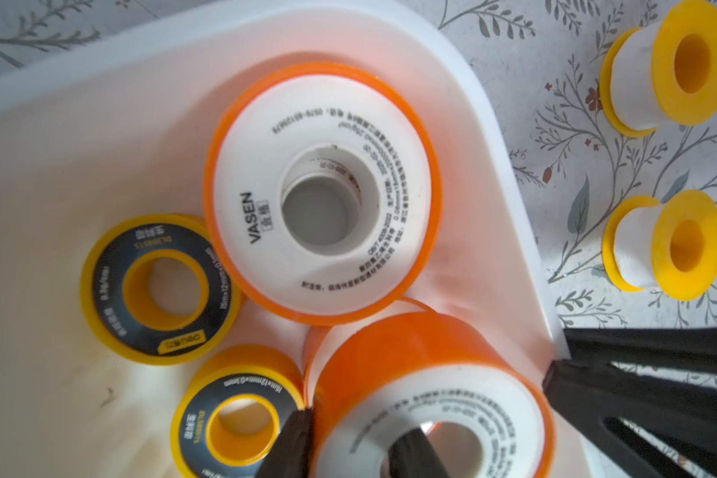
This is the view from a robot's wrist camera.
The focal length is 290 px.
### If the lens is focused on the yellow spool at [217, 454], should I tell the photographer to turn the focus farther or nearer to sharpen the orange spool at [417, 369]?
nearer

### Facing the lens head-on, would the yellow spool at [217, 454] be off to your right or left?
right

### If pixel size alone were used to judge real size, would that method overestimate or underestimate the yellow spool at [217, 454] relative to the orange spool at [417, 369]?
underestimate

### If the picture were reflected across its vertical centre line, is the orange spool at [417, 369] then to the left or right of the yellow spool at [217, 454]?
left

